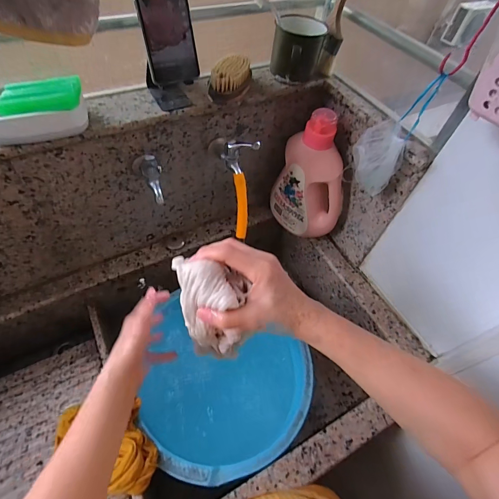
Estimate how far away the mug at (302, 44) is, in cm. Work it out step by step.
Edges: (297, 14), (297, 83)
Real size ≈ 12.7 cm
Size in pixels = 83 − 14 = 69 px
Focal length ≈ 320 px
Depth = focal length × real size / size in pixels = 320 × 12.7 / 69 = 58.9 cm
